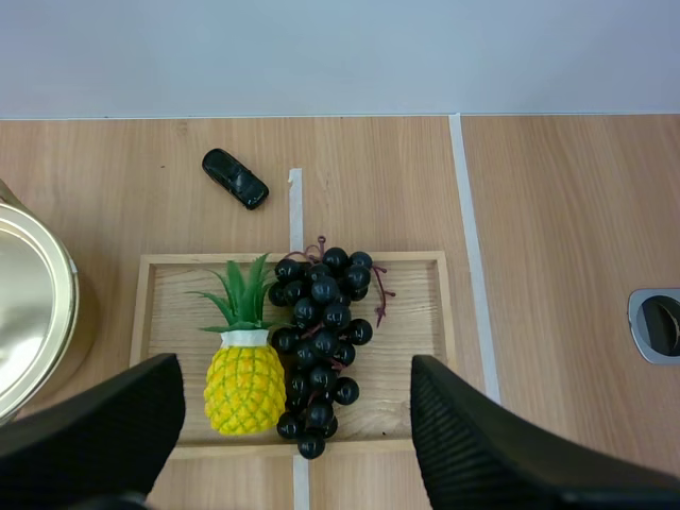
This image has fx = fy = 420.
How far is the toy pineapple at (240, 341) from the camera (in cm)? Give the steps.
Actual size ~ 12.2 cm
Endpoints: (235, 263), (247, 433)
Size in pixels = sqrt((247 - 235)**2 + (433 - 263)**2) = 170 px
Depth = focal length * actual size / size in pixels = 420 * 12.2 / 170 = 30.1 cm
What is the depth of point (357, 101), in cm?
40.5
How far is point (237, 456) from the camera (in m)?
0.335
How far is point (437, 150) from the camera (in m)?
0.418
